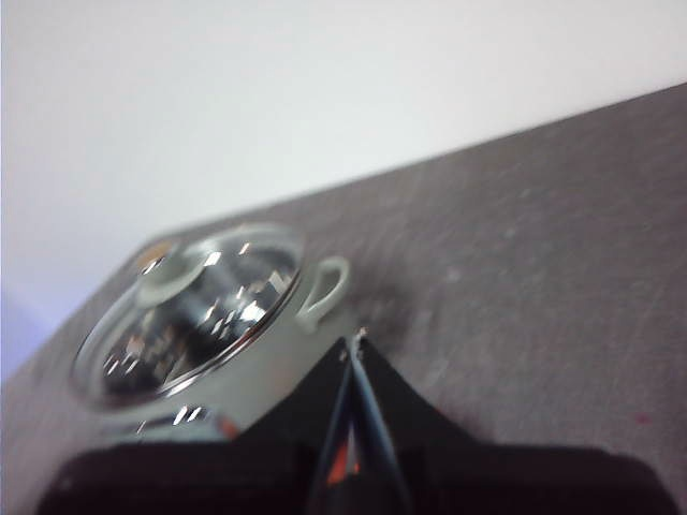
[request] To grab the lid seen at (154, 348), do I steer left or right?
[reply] Left
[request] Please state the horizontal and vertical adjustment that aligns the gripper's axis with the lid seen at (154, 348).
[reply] Left 21.2 centimeters / down 20.9 centimeters
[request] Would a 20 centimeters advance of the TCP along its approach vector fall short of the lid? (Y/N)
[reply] Y
